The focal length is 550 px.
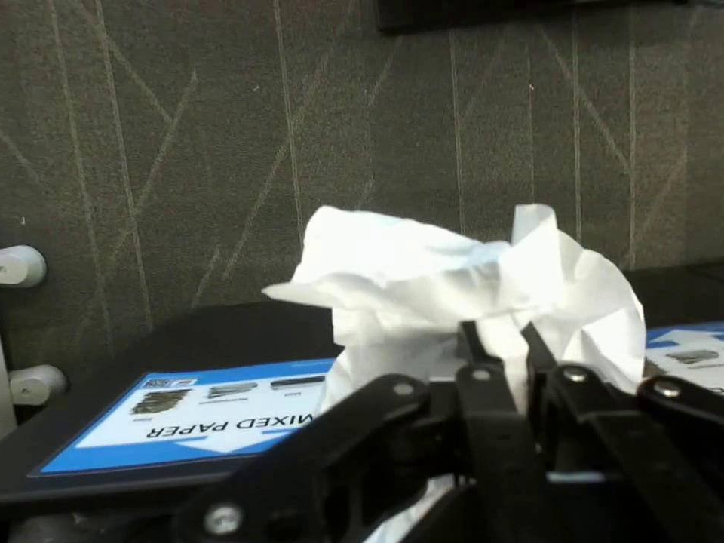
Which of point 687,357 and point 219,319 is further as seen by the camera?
point 219,319

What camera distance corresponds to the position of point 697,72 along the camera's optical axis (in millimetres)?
994

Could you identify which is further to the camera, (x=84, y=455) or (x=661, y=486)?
(x=84, y=455)

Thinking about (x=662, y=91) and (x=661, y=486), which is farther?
(x=662, y=91)

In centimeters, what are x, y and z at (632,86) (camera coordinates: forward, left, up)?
(99.9, -50.2, 34.4)

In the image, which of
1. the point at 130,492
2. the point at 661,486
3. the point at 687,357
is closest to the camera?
the point at 661,486

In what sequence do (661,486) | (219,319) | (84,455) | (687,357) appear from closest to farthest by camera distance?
(661,486)
(84,455)
(687,357)
(219,319)

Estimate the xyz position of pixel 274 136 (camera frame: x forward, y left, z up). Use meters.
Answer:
(1.024, 0.159, 0.246)

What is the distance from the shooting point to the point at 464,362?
0.497 ft

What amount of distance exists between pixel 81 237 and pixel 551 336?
1.07 m

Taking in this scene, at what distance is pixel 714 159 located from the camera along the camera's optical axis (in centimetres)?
102.0

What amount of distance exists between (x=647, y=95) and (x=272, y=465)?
111.8 cm

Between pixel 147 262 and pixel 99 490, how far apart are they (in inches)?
28.04

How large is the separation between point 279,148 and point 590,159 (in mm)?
583

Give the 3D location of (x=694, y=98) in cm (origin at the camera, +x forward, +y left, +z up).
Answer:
(100.3, -62.3, 32.5)

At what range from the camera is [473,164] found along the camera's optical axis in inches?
40.35

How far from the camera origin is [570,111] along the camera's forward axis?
100.7 cm

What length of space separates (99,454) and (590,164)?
925mm

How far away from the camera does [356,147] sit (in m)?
1.02

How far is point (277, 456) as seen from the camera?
0.10 metres

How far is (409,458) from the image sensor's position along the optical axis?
119 millimetres

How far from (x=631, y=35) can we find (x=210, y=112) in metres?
0.78

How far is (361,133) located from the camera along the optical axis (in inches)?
40.13
